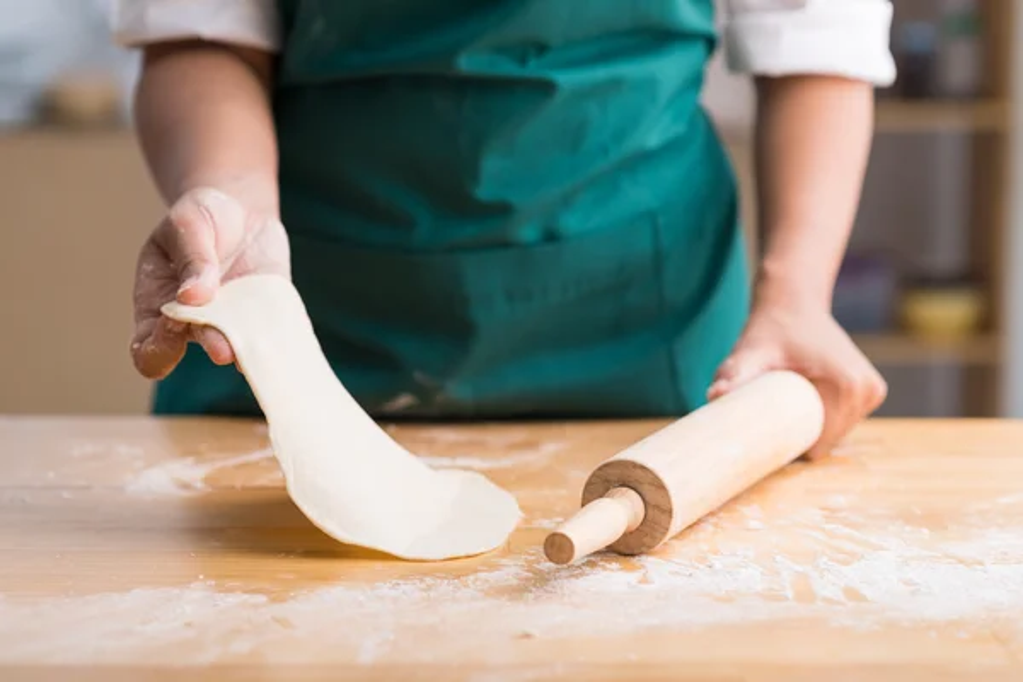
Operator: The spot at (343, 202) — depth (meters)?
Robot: The range from the camera to the spot at (343, 202) is 1.70 meters.
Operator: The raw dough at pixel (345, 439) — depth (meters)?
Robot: The range from the camera to the raw dough at pixel (345, 439) is 1.34 meters.
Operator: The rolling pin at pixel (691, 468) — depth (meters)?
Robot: The range from the camera to the rolling pin at pixel (691, 468) is 1.32 meters.
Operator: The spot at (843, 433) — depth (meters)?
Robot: The range from the camera to the spot at (843, 433) is 1.58 meters.
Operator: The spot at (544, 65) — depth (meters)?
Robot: The range from the camera to the spot at (544, 65) is 1.65 meters.
